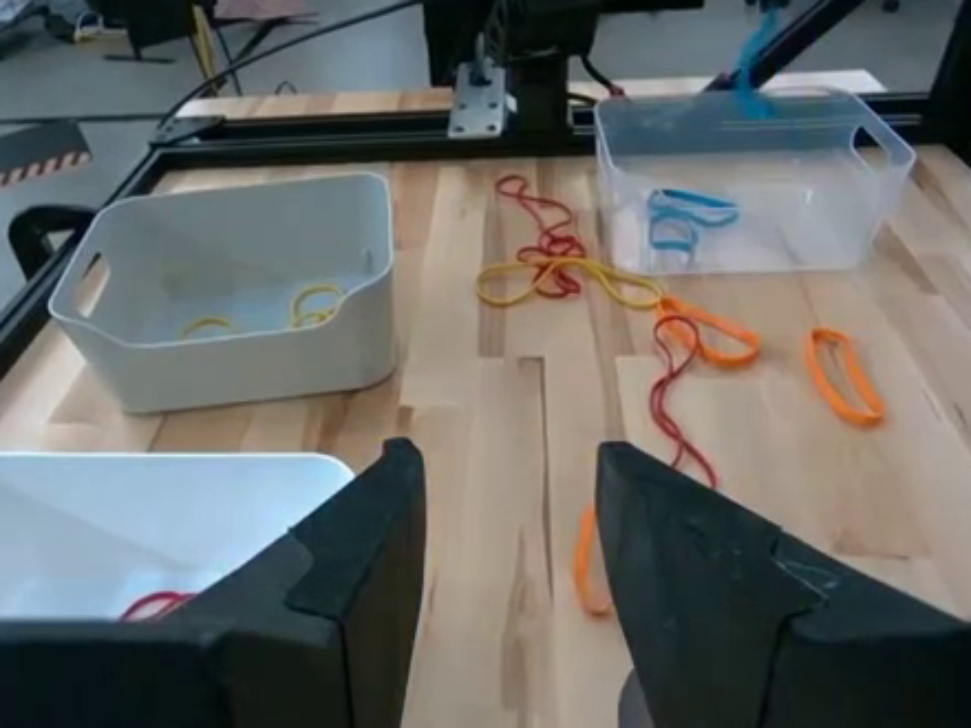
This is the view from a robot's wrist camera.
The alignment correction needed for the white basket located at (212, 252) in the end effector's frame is 18 cm to the left and 6 cm down.
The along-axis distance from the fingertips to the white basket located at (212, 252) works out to 41 cm.
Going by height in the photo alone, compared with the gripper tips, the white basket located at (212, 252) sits higher.
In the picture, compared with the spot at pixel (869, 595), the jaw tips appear higher.
